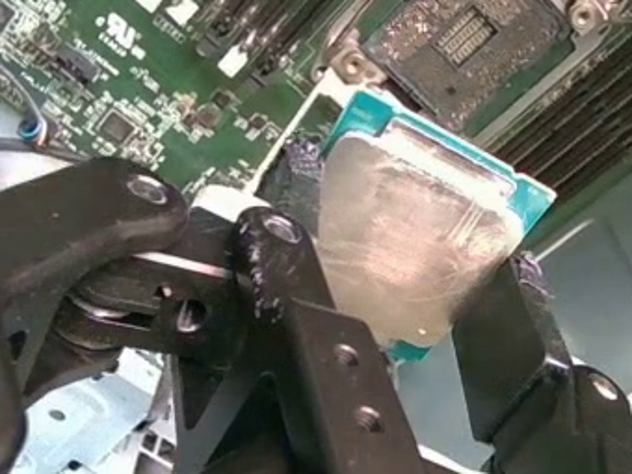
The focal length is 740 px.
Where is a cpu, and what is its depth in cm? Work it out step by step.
Pixel: (413, 240)
Opposite edges: (322, 154), (481, 280)
Apparent size = √((481 − 322)² + (280 − 154)²) = 203 px
Physical size ≈ 4.2 cm
Distance from the camera = focal length × physical size / apparent size = 740 × 4.2 / 203 = 15.3 cm
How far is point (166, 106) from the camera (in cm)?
28.9
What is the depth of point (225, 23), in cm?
26.1
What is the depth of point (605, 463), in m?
0.095
